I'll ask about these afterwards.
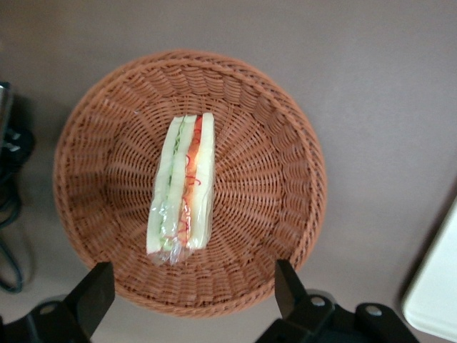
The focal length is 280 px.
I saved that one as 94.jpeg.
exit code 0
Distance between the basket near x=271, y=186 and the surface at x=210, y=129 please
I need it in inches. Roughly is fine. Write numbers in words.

four inches

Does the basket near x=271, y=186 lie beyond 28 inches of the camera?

no

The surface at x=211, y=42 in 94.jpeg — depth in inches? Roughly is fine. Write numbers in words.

twelve inches

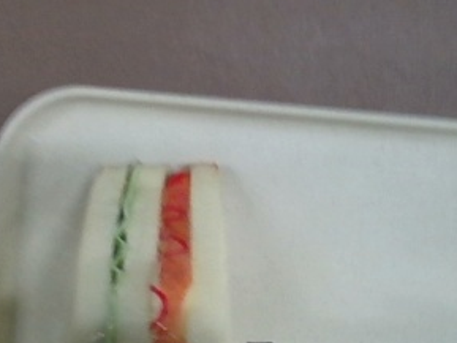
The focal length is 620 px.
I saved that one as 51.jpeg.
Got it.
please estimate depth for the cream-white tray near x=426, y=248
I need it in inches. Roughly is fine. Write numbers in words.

ten inches

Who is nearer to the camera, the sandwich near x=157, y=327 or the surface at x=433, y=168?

the sandwich near x=157, y=327

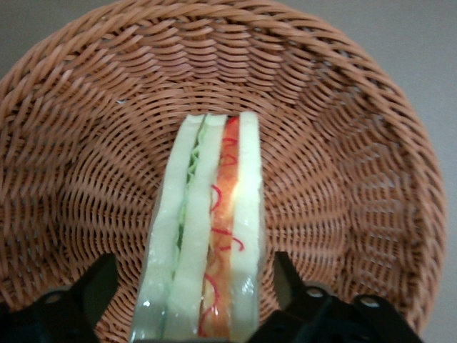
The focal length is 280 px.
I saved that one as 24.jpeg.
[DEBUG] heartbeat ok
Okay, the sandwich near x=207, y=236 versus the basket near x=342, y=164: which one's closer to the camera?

the sandwich

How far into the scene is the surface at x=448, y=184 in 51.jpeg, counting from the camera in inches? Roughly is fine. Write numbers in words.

ten inches

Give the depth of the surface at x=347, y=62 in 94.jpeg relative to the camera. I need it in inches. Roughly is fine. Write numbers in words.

twelve inches

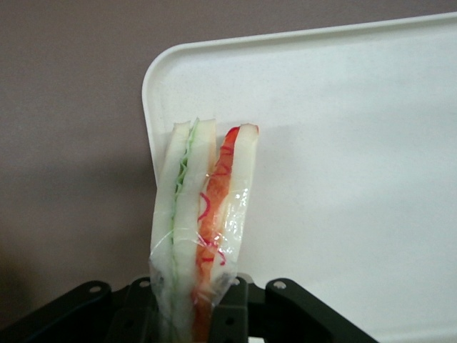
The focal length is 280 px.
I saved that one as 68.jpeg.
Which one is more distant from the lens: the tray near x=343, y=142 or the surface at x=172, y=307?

the tray near x=343, y=142

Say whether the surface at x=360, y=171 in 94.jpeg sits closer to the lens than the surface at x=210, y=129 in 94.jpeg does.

no

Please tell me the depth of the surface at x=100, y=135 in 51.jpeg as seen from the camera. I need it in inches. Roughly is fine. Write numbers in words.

nine inches

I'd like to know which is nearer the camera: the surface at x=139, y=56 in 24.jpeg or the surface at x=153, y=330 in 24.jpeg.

the surface at x=153, y=330 in 24.jpeg

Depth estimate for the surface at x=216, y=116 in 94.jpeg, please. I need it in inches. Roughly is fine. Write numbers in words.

twelve inches

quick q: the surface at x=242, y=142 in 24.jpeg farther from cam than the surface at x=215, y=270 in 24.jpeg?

yes

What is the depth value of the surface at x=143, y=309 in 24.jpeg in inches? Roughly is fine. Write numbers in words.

four inches

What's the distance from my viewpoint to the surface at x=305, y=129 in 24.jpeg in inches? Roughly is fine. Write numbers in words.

eight inches

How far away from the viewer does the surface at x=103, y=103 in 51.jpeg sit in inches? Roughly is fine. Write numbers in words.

nine inches

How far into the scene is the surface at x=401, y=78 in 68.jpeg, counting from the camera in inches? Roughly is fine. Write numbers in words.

eight inches

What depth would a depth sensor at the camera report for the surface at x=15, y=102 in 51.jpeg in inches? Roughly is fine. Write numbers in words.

nine inches

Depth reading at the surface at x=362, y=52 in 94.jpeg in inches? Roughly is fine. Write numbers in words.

twelve inches

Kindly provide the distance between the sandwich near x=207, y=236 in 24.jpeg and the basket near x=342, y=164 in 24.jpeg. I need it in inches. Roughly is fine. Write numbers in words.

five inches

